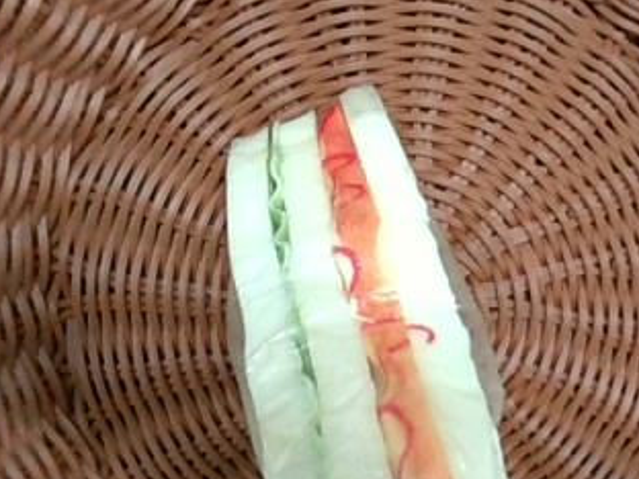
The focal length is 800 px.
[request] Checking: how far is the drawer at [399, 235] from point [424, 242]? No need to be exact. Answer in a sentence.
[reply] I can't spot any drawer.
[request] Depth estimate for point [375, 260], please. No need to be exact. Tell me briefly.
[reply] 7 in, roughly.
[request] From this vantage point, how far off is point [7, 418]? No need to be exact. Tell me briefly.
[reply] Depth: 10 in.
